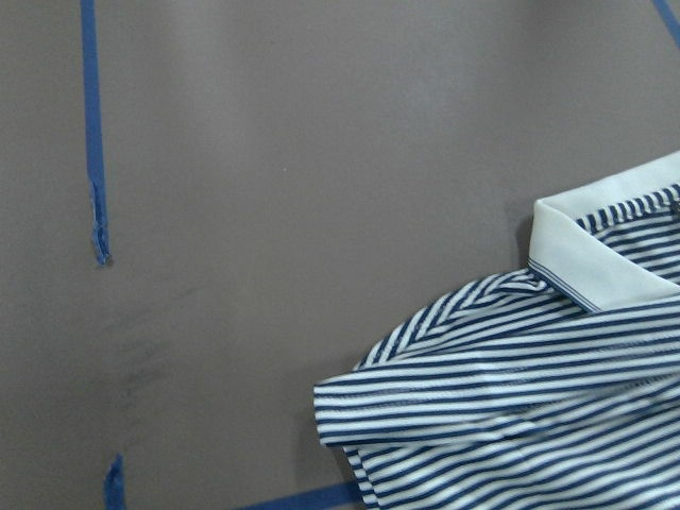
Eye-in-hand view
**Need to know if the spot at pixel (352, 119) is further from the camera than the spot at pixel (585, 342).**
Yes.

**Guess how far the spot at pixel (104, 131) is from the lens.**
31.2 centimetres.

**Which is nearest the camera out of the spot at pixel (160, 54) and the spot at pixel (643, 360)?**
The spot at pixel (643, 360).

**What's the straight distance from the spot at pixel (643, 360) over to the spot at pixel (241, 361)?**
20.7 centimetres.

**does the spot at pixel (241, 361) sit further than 60 centimetres away from the lens**
No.

**what is distance of the spot at pixel (664, 333) to the camera**
25.5 centimetres.

**distance the spot at pixel (160, 54) and the spot at pixel (352, 119)**
13.8 centimetres.

